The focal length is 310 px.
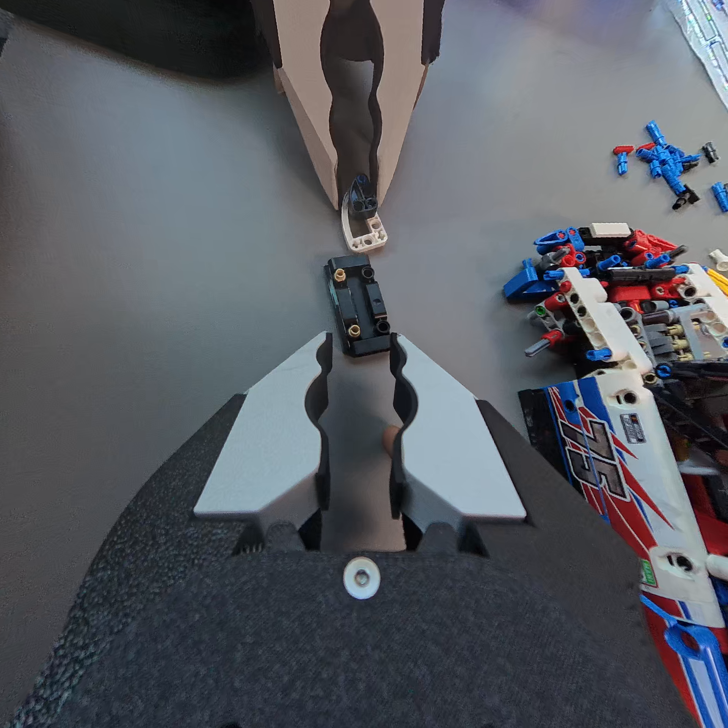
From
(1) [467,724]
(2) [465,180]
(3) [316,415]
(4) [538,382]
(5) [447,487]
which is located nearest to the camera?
(1) [467,724]

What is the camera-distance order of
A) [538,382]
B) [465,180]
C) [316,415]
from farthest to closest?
[465,180]
[538,382]
[316,415]

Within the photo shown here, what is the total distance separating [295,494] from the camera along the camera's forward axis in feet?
0.219

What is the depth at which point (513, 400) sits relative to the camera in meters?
0.172

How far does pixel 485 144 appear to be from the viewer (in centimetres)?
21.6

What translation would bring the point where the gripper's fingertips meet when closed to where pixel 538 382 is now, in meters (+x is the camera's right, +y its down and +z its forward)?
(0.102, 0.025, 0.025)

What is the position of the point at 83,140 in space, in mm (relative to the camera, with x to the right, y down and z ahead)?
(-155, -123, 169)

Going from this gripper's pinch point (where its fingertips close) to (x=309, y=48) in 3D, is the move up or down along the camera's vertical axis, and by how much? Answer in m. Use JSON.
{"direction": "up", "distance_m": 0.128}

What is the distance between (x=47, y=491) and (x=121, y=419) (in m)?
0.038

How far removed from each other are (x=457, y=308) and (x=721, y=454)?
0.121 meters

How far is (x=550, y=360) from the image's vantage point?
7.15 inches

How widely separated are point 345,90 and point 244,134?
7.8 centimetres

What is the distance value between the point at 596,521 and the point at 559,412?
0.114 metres

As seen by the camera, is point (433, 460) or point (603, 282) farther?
point (603, 282)

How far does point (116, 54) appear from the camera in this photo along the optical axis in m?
0.185

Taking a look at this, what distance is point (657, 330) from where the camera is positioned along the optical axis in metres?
0.160

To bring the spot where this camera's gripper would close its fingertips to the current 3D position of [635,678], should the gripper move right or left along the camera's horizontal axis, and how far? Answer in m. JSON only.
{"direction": "right", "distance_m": 0.038}

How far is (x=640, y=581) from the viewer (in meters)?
0.125

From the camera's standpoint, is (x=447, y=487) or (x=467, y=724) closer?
(x=467, y=724)

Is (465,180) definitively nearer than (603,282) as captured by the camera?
No

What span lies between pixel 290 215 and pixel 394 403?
132 millimetres

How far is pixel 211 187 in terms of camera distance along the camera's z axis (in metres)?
0.175

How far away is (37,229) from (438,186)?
22.3cm

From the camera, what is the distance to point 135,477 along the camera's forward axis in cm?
13.5

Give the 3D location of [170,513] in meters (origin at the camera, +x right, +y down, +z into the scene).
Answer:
(-0.040, 0.031, 0.063)

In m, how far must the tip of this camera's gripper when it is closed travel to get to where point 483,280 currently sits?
0.090

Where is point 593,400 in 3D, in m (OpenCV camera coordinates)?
(0.106, 0.017, 0.141)
